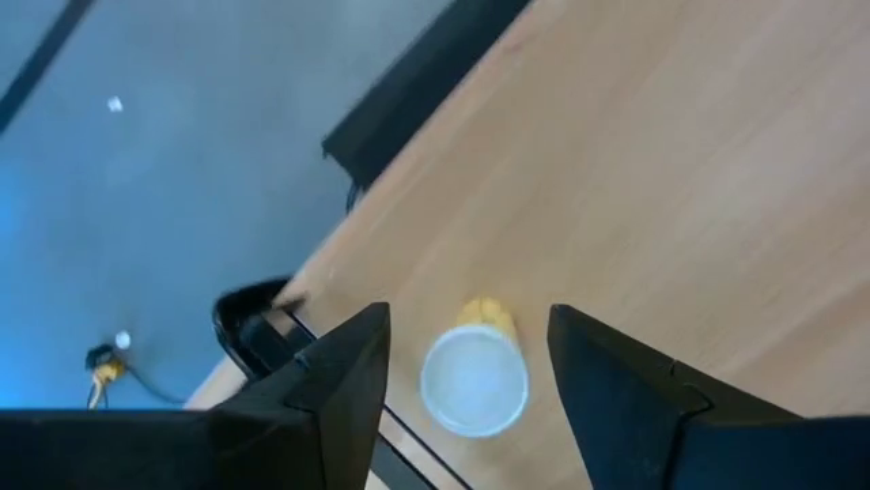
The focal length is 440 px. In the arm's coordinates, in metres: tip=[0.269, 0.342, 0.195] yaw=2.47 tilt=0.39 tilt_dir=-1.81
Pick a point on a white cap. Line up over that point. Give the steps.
White cap: pixel (475, 379)
Spot straight below the gripper: (478, 325)
Error right in the image: about -0.001 m
Error up in the image: about -0.013 m
Image right, in the arm's axes = (cos(yaw), sin(yaw)) = (cos(2.47), sin(2.47)) = (-0.783, 0.622)
Image up, in the arm's axes = (-sin(yaw), cos(yaw)) = (-0.622, -0.783)
Move = error right * image right + error up * image up = -0.001 * (-0.783, 0.622) + (-0.013) * (-0.622, -0.783) = (0.009, 0.010) m
Target = tip + move = (0.269, 0.342) + (0.009, 0.010) = (0.278, 0.352) m
Distance to move = sqrt(0.009^2 + 0.010^2) = 0.013 m
Lined up already (within 0.02 m)? 0.013 < 0.02, so yes
